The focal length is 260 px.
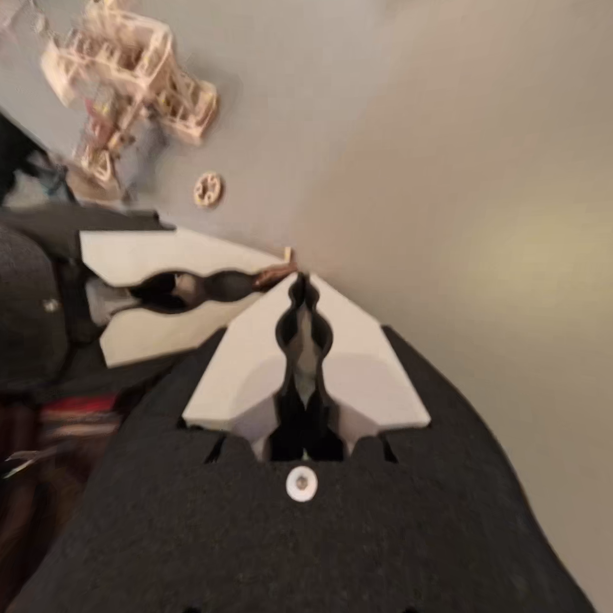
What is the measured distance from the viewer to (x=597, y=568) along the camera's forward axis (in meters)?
0.094

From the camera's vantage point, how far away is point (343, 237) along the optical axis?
14.8 cm

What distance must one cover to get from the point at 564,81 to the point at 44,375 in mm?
265

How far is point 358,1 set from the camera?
0.520ft

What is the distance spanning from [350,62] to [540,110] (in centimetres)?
10.8

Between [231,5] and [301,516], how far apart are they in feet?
1.058

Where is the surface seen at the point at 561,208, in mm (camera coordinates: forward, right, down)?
(110, 109, -42)

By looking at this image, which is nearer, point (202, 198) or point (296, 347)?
point (296, 347)

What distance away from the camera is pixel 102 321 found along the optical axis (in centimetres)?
13.6

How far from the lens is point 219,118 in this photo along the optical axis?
7.75 inches

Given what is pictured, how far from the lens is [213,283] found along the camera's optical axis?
177 mm

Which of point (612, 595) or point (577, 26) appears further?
point (577, 26)

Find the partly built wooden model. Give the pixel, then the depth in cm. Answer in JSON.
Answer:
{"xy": [132, 83], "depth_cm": 16.5}

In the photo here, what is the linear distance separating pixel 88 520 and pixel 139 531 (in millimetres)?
13

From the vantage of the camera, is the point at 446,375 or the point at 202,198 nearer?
the point at 446,375

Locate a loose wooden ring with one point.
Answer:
(208, 192)

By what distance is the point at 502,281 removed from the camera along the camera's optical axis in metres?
0.116

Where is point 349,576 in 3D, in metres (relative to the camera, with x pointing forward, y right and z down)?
(0.039, 0.006, 0.041)

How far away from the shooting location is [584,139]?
0.109 metres
